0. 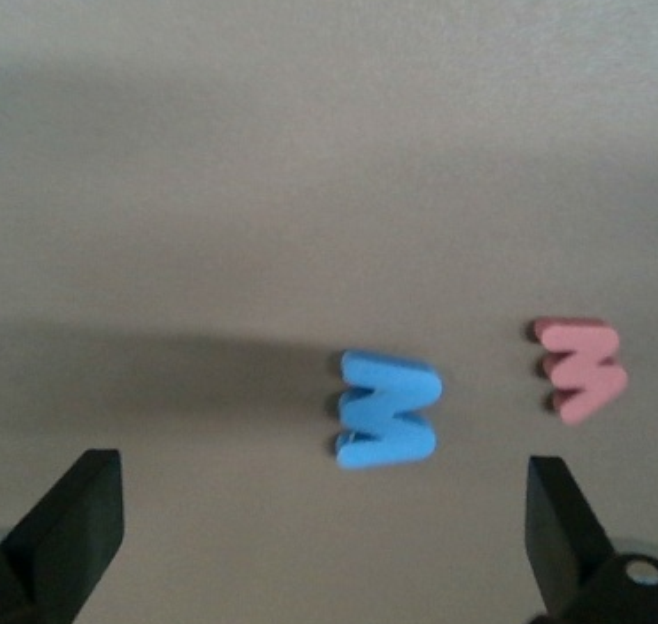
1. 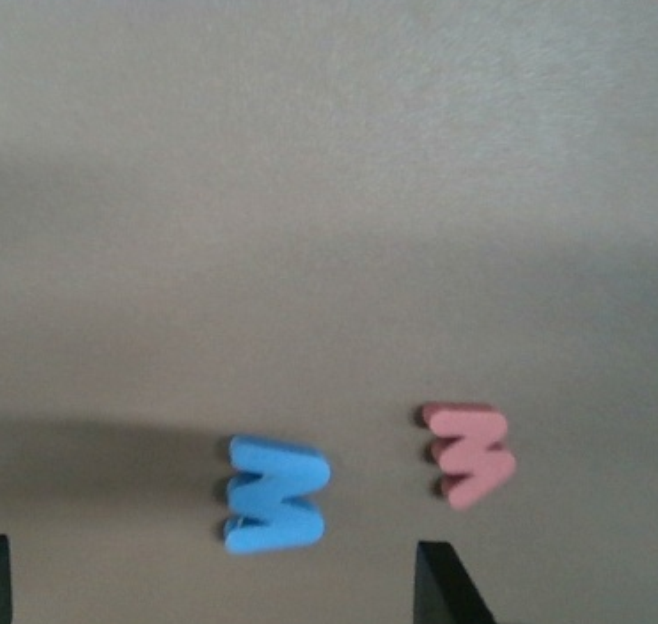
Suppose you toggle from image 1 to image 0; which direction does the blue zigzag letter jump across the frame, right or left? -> right
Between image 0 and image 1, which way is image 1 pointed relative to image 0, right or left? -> right
